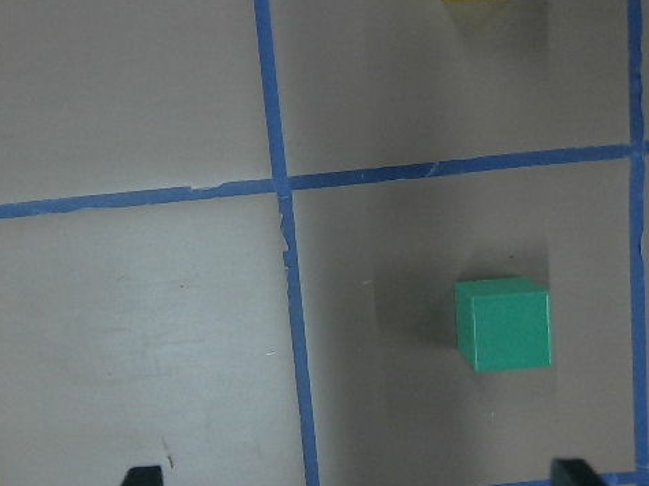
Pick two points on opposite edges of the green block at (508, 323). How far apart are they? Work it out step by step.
Physical size ~ 5.7 cm
Endpoints: (458, 326), (548, 322)
Size in pixels = sqrt((548 - 458)**2 + (326 - 322)**2) = 90 px
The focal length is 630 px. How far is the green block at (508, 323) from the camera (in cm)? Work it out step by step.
Depth = focal length * physical size / size in pixels = 630 * 5.7 / 90 = 39.9 cm
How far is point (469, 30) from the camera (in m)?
0.42
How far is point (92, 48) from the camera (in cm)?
42.3
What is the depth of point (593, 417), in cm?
45.6
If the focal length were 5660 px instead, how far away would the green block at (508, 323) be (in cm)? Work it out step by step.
Depth = focal length * physical size / size in pixels = 5660 * 5.7 / 90 = 358.5 cm
